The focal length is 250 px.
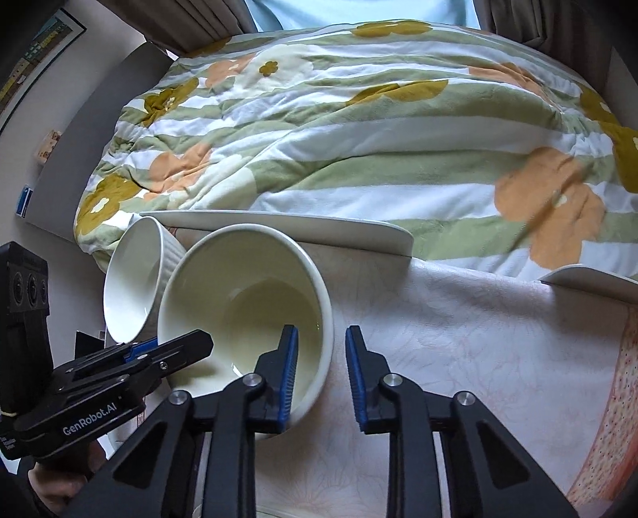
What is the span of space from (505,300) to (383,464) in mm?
128

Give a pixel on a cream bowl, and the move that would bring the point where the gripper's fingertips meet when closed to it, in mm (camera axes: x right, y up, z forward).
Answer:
[247, 307], offset (-51, 11, 37)

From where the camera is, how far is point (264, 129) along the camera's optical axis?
0.484 m

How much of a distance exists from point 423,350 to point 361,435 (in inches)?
2.59

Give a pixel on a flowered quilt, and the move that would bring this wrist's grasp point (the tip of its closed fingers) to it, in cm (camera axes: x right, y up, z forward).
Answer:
(359, 132), offset (6.4, 26.0, 21.7)

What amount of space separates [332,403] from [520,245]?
12.72 inches

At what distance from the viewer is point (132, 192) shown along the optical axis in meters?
0.536

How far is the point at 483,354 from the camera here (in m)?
0.115

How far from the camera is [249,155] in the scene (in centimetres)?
45.7

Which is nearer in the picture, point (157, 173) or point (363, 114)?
point (363, 114)

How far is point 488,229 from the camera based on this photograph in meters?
0.279

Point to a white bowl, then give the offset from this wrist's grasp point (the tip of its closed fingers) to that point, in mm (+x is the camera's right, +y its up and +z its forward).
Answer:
(132, 279), offset (-201, 27, 76)

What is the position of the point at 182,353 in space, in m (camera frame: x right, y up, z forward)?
(-0.082, -0.049, 0.123)

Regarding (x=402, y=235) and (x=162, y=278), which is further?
(x=162, y=278)

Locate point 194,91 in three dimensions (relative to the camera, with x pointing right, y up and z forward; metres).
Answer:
(-0.451, 0.649, 0.618)

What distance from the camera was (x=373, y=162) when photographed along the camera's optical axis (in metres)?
0.355

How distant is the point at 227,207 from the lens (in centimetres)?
41.5

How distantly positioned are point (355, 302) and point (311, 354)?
42mm

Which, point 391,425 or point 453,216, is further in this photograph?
point 453,216

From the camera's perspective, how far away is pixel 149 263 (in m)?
0.210
